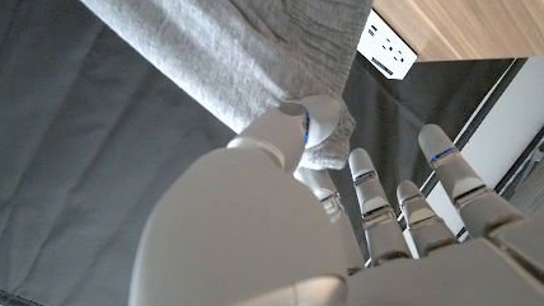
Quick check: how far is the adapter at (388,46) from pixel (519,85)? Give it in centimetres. 140.0 cm
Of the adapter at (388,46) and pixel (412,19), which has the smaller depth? pixel (412,19)
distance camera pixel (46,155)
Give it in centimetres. 56.5 cm
